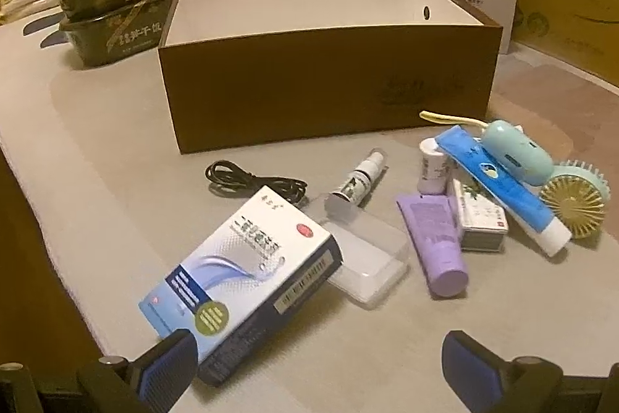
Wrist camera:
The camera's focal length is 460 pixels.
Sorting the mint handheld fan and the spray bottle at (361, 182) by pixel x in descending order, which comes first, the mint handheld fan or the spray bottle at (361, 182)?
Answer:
the mint handheld fan
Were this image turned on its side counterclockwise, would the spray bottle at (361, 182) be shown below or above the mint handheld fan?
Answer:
below
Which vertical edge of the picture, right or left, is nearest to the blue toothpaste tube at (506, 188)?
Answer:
right
